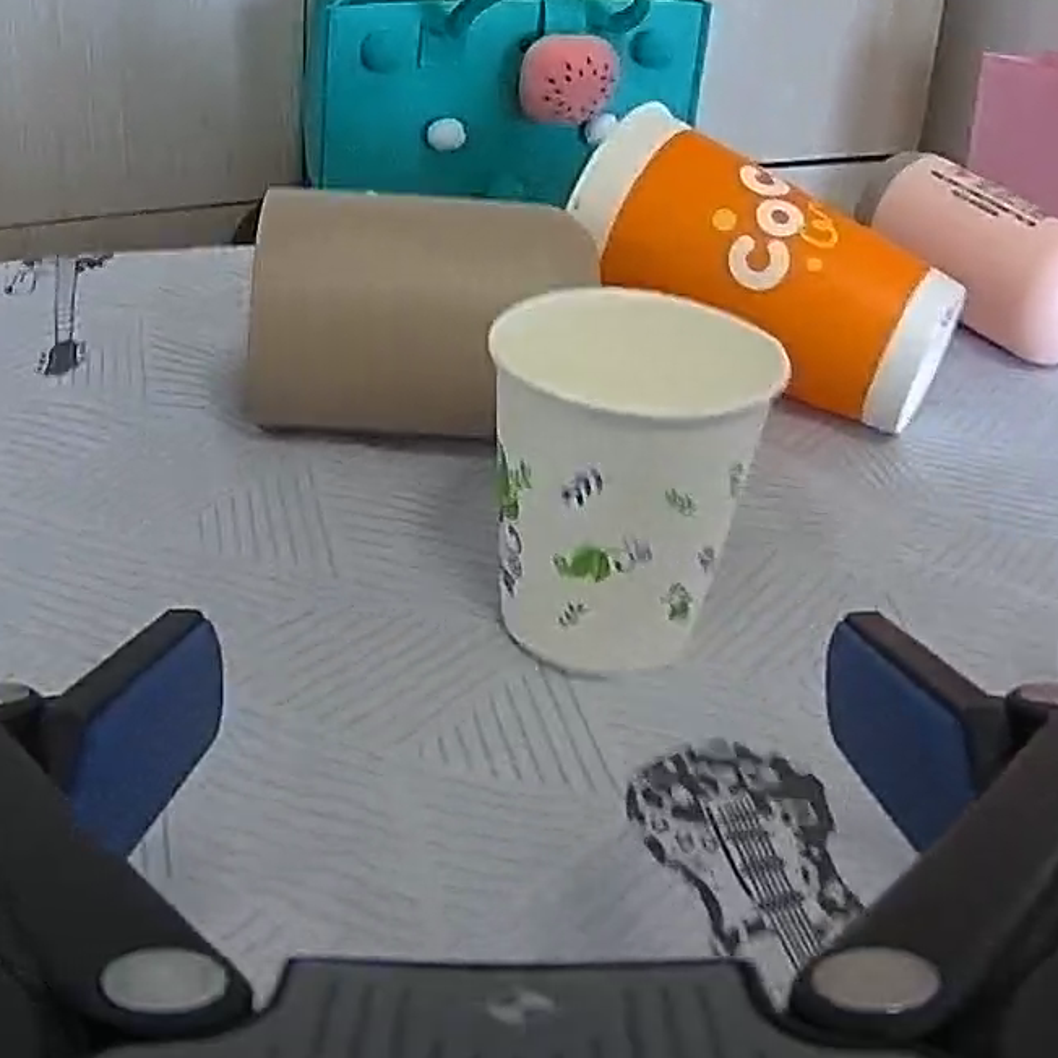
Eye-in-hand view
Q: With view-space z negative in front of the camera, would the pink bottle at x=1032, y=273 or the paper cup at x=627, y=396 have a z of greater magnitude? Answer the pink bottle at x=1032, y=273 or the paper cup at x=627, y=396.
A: the pink bottle
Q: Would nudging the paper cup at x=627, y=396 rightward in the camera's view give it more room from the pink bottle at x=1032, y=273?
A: no
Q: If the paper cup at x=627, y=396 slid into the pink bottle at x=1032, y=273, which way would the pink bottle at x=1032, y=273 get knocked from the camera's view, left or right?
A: right
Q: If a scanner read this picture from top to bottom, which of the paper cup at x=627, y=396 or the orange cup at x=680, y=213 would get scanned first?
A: the orange cup
